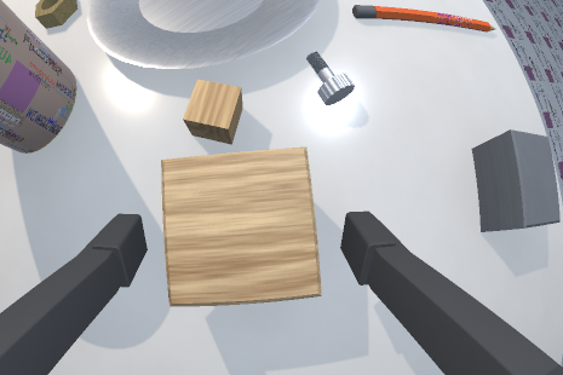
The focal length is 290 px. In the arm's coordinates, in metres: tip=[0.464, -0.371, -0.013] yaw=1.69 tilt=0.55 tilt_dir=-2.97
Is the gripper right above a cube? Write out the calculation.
Cube: pixel (214, 111)
Where the gripper would land: (246, 235)
Gap right in the picture ~ -0.013 m
Gap up in the picture ~ 0.055 m
Picture right, in the arm's axes = (cos(yaw), sin(yaw)) = (cos(1.69), sin(1.69)) = (-0.119, 0.993)
Picture up, in the arm's axes = (-sin(yaw), cos(yaw)) = (-0.993, -0.119)
Move = gap right * picture right + gap up * picture up = -0.013 * (-0.119, 0.993) + 0.055 * (-0.993, -0.119) = (-0.053, -0.019) m
New position = tip + move = (0.464, -0.371) + (-0.053, -0.019) = (0.411, -0.390) m
Distance to move = sqrt((-0.053)**2 + (-0.019)**2) = 0.056 m
Lined up (within 0.02 m)? 0.056 >= 0.02, so no
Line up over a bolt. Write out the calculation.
Bolt: pixel (332, 84)
Where the gripper would land: (246, 235)
Gap right in the picture ~ 0.044 m
Gap up in the picture ~ 0.072 m
Picture right, in the arm's axes = (cos(yaw), sin(yaw)) = (cos(1.69), sin(1.69)) = (-0.119, 0.993)
Picture up, in the arm's axes = (-sin(yaw), cos(yaw)) = (-0.993, -0.119)
Move = gap right * picture right + gap up * picture up = 0.044 * (-0.119, 0.993) + 0.072 * (-0.993, -0.119) = (-0.077, 0.035) m
New position = tip + move = (0.464, -0.371) + (-0.077, 0.035) = (0.387, -0.336) m
Distance to move = sqrt((-0.077)**2 + 0.035**2) = 0.085 m
Lined up before moving (within 0.02 m)? 0.085 >= 0.02, so no
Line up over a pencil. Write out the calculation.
Pencil: pixel (419, 17)
Where the gripper would land: (246, 235)
Gap right in the picture ~ 0.126 m
Gap up in the picture ~ 0.142 m
Picture right, in the arm's axes = (cos(yaw), sin(yaw)) = (cos(1.69), sin(1.69)) = (-0.119, 0.993)
Picture up, in the arm's axes = (-sin(yaw), cos(yaw)) = (-0.993, -0.119)
Move = gap right * picture right + gap up * picture up = 0.126 * (-0.119, 0.993) + 0.142 * (-0.993, -0.119) = (-0.156, 0.108) m
New position = tip + move = (0.464, -0.371) + (-0.156, 0.108) = (0.308, -0.263) m
Distance to move = sqrt((-0.156)**2 + 0.108**2) = 0.190 m
Lined up before moving (within 0.02 m)? 0.190 >= 0.02, so no
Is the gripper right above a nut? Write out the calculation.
Nut: pixel (58, 10)
Where the gripper would land: (246, 235)
Gap right in the picture ~ -0.139 m
Gap up in the picture ~ 0.162 m
Picture right, in the arm's axes = (cos(yaw), sin(yaw)) = (cos(1.69), sin(1.69)) = (-0.119, 0.993)
Picture up, in the arm's axes = (-sin(yaw), cos(yaw)) = (-0.993, -0.119)
Move = gap right * picture right + gap up * picture up = -0.139 * (-0.119, 0.993) + 0.162 * (-0.993, -0.119) = (-0.144, -0.157) m
New position = tip + move = (0.464, -0.371) + (-0.144, -0.157) = (0.320, -0.528) m
Distance to move = sqrt((-0.144)**2 + (-0.157)**2) = 0.213 m
Lined up (within 0.02 m)? 0.213 >= 0.02, so no
